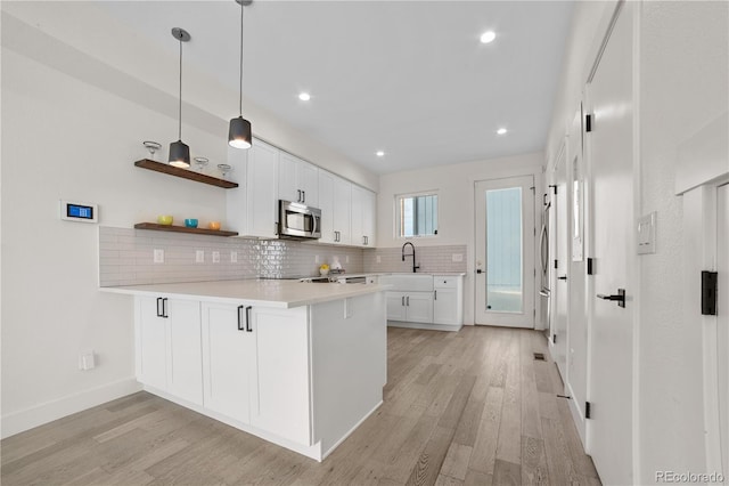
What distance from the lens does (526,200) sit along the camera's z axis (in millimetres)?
4992

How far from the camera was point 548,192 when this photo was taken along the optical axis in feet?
12.6

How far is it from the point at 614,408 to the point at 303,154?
3.82 metres

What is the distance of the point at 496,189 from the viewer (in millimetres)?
5219

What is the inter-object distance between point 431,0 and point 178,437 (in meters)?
3.18

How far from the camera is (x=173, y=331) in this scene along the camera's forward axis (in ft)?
7.52

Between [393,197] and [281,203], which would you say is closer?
[281,203]

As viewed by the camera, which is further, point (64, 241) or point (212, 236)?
point (212, 236)

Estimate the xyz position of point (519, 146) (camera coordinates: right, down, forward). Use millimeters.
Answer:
(2292, -1419, 4672)

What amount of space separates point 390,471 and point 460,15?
2829 mm

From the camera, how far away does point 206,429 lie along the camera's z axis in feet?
6.66

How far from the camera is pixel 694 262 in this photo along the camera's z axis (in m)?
0.73

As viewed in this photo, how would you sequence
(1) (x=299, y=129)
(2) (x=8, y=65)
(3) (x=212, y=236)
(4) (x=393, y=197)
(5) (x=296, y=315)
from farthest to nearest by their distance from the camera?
(4) (x=393, y=197), (1) (x=299, y=129), (3) (x=212, y=236), (2) (x=8, y=65), (5) (x=296, y=315)

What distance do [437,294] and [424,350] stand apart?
135 cm

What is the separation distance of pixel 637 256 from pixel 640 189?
0.23m

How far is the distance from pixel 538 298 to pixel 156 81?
5310mm

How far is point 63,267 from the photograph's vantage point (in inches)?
88.7

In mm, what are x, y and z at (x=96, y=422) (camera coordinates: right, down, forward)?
(-1818, 1216, 2148)

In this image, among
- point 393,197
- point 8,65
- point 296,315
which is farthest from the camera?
point 393,197

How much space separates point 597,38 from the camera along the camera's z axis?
1555mm

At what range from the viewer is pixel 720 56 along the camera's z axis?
62 centimetres

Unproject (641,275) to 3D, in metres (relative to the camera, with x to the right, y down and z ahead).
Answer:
(0.95, 0.11, 1.09)
